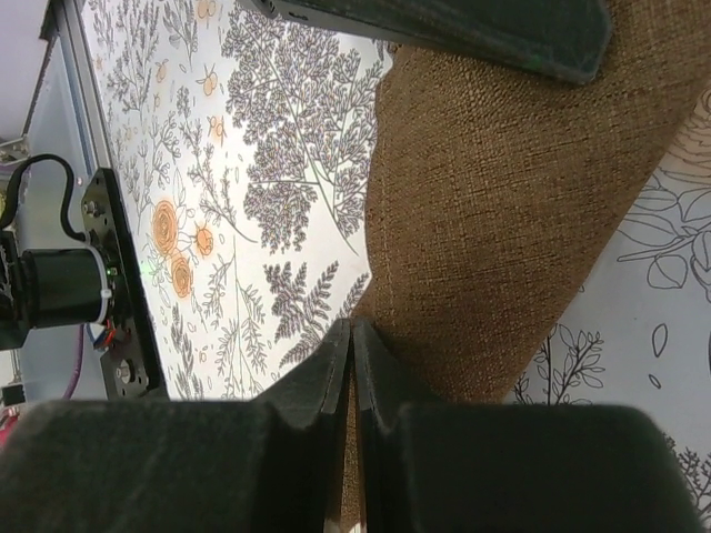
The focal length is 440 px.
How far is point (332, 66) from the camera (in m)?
0.189
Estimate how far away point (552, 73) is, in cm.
9.5
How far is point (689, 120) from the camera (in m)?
0.107
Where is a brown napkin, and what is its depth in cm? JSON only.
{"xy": [507, 172], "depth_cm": 10.4}
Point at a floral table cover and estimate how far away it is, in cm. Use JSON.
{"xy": [240, 119], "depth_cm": 23.8}
